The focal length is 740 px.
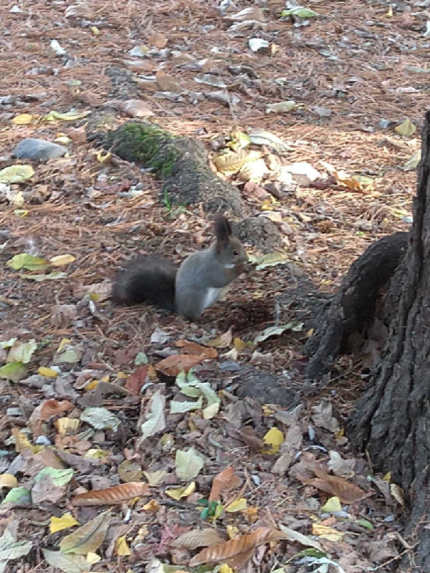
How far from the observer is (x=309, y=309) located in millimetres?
2664

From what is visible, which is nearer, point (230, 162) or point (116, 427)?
point (116, 427)

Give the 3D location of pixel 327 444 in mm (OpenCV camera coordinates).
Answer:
(316, 444, 2074)

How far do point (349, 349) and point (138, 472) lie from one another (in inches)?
30.8

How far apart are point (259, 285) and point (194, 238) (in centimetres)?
45

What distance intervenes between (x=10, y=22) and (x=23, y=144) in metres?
2.05

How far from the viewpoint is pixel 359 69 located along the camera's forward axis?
4.79m

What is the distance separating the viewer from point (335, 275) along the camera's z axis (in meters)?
2.90

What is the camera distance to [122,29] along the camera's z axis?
5273 mm

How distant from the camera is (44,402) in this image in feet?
7.39

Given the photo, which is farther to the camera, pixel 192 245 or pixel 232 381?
pixel 192 245

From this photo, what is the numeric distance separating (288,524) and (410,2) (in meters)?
4.93

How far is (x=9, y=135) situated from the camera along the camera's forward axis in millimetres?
4023

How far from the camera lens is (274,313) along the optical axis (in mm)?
2711

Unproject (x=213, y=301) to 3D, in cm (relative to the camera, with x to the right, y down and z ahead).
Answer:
(-1, 6, 289)

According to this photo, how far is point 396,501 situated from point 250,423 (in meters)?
0.48

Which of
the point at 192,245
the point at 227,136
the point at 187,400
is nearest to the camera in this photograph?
the point at 187,400

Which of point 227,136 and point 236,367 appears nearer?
point 236,367

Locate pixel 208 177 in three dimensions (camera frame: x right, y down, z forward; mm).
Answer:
(-29, -509, 3441)

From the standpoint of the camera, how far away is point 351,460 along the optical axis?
200 centimetres

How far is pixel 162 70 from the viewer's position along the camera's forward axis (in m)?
4.67

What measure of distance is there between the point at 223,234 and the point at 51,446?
43.7 inches

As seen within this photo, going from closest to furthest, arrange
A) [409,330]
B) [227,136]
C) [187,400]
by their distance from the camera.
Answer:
1. [409,330]
2. [187,400]
3. [227,136]
